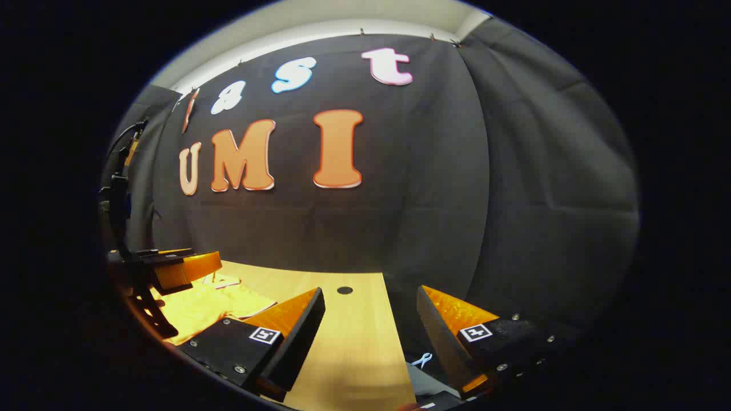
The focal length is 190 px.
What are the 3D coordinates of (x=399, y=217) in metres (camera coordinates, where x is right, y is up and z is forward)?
(0.118, -0.031, 0.648)

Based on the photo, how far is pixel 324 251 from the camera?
2.205ft

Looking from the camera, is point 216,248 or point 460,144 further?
point 216,248

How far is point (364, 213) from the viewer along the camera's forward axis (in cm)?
64.1

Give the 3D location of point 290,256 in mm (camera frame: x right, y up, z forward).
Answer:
(-306, -210, 675)

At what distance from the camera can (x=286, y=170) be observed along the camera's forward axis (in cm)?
59.5

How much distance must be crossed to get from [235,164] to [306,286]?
60.7cm

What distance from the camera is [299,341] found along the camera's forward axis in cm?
7.5

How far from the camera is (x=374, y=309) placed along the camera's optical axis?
463mm

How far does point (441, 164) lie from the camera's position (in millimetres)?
578

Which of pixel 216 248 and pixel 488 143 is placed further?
pixel 216 248

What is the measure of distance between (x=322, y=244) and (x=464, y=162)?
0.620m

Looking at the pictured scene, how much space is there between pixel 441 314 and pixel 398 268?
2.013 feet

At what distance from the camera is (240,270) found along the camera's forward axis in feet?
2.004

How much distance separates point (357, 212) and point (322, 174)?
190 millimetres

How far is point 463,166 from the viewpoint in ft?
1.874
